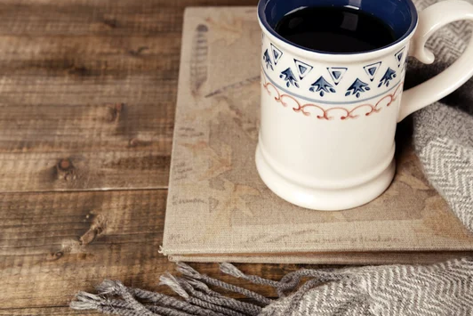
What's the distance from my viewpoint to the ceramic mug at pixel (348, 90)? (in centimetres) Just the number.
51.5

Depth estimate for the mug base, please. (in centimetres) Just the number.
56.9

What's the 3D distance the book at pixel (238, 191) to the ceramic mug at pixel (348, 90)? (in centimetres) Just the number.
10.9

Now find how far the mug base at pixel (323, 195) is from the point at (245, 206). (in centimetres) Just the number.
4.7

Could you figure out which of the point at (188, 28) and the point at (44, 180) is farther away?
point at (188, 28)

